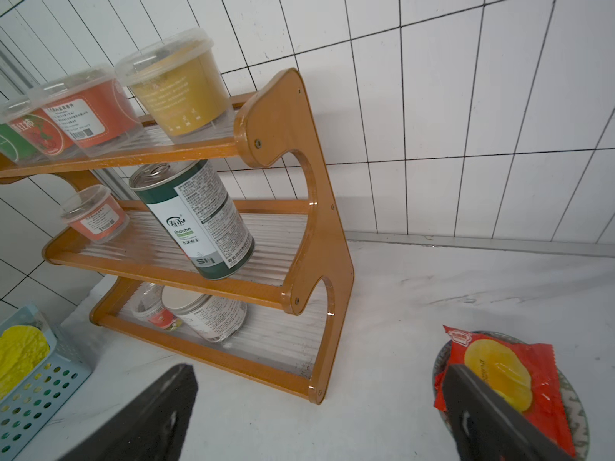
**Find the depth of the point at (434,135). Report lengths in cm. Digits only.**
34.7

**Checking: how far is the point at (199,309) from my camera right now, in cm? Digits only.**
36.2

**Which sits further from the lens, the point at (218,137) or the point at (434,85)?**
point at (434,85)

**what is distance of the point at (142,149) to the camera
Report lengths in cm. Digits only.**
25.2

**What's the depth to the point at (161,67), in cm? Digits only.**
19.5

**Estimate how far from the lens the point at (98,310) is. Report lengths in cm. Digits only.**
52.8

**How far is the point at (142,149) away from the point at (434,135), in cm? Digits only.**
34.8

